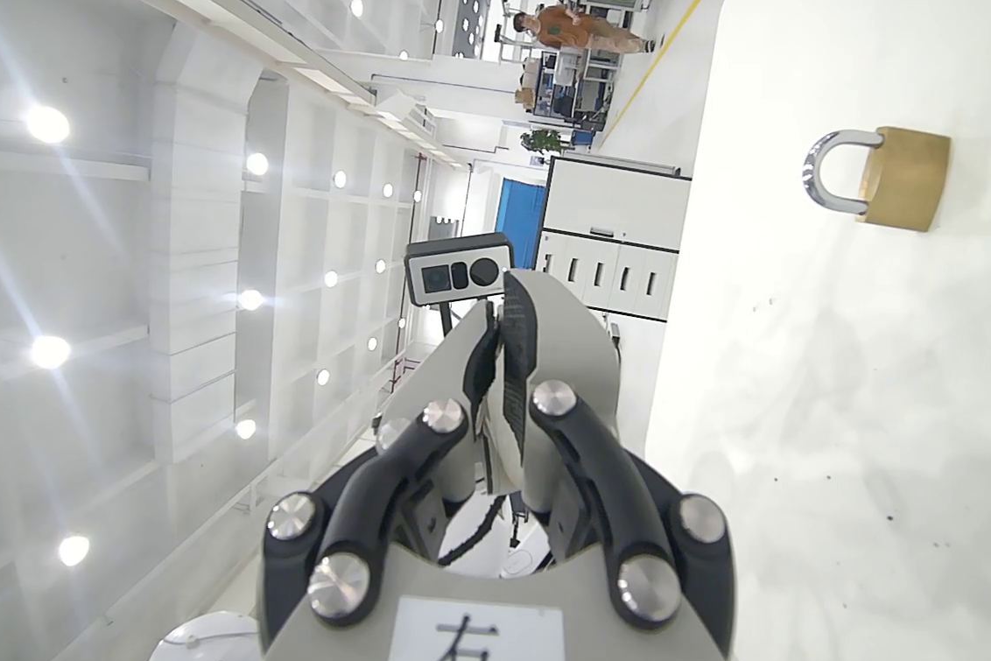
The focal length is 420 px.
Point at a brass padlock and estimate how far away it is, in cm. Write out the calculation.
Location: (905, 168)
Edge pixels: (865, 222), (882, 127)
Size in pixels = √((882 − 865)² + (222 − 127)²) = 97 px
Actual size ≈ 4.3 cm
Depth = focal length × actual size ÷ size in pixels = 420 × 4.3 ÷ 97 = 18.6 cm
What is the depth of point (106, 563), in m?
2.859
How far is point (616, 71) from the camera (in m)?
4.958
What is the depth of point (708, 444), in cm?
36.3
